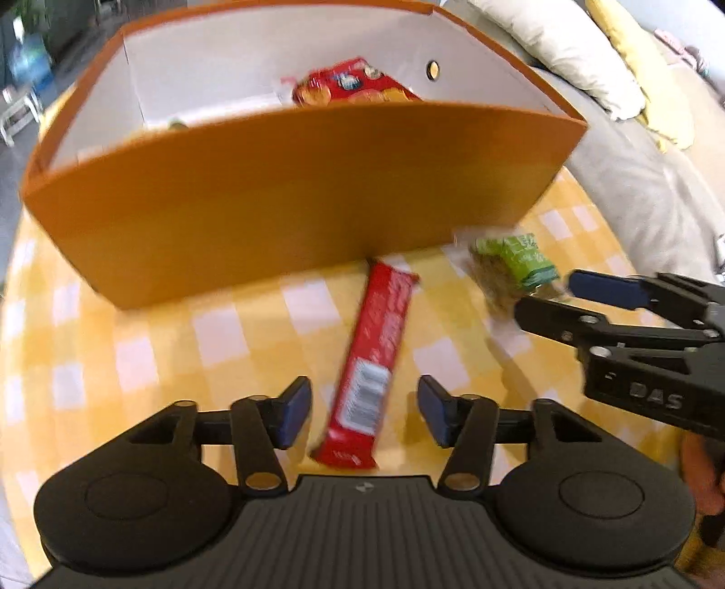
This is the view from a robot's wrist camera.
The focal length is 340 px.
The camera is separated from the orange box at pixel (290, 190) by 14 centimetres.
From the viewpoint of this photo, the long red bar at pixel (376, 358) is 18 centimetres away.
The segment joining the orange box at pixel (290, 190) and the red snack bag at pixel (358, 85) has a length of 16 centimetres.
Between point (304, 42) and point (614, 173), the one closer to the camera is point (304, 42).
